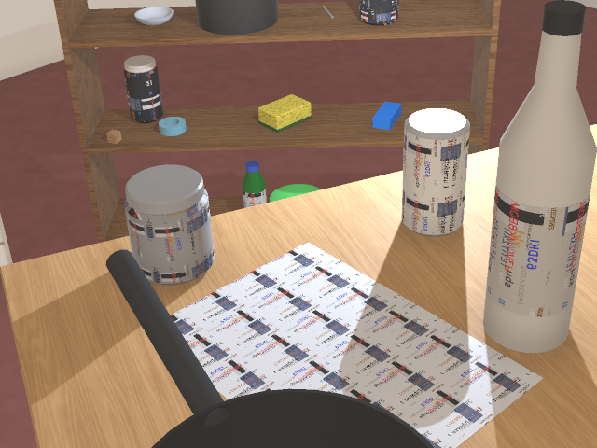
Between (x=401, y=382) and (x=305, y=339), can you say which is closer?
(x=401, y=382)

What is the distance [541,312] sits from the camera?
2.558 ft

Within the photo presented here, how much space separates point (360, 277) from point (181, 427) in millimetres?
360

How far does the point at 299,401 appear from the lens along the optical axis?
0.611m

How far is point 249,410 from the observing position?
61.0 cm

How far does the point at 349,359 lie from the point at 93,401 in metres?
0.224

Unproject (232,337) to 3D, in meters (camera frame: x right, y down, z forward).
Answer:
(-0.061, 0.104, 0.837)

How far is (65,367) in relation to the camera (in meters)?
0.810

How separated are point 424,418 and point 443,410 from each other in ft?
0.061

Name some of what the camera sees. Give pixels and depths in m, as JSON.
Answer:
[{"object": "can", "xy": [435, 171], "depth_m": 0.918}, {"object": "bottle", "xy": [542, 197], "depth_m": 0.720}, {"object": "jar", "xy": [170, 224], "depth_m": 0.864}]

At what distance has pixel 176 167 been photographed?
91.1 centimetres

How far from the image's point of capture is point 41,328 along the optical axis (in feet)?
2.817

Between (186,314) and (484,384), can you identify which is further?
(186,314)

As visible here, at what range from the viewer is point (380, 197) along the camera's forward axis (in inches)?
40.85

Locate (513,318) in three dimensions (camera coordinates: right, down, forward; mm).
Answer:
(187, 82, 791)

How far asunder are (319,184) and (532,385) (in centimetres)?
198.6

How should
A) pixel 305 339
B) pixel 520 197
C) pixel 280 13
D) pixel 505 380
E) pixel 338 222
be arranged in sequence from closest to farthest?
pixel 520 197, pixel 505 380, pixel 305 339, pixel 338 222, pixel 280 13

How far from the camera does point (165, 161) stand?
2.890 meters
